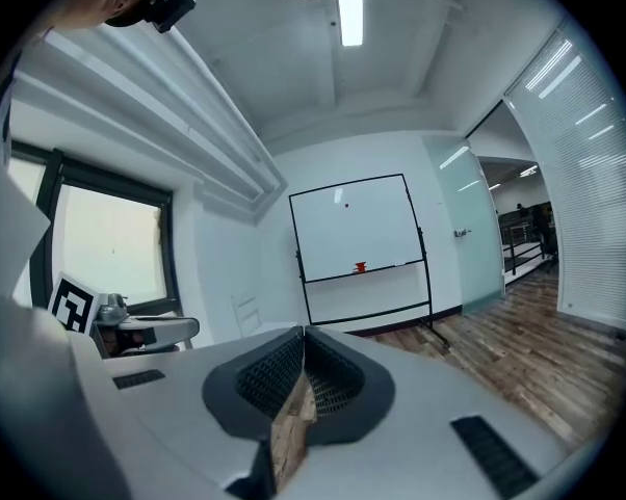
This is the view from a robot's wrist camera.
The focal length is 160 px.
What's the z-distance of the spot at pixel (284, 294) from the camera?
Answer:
1.85 meters
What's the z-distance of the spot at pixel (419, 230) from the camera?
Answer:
1.39 meters
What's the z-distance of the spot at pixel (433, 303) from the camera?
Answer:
1.61 meters
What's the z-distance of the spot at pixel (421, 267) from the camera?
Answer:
1.66 meters
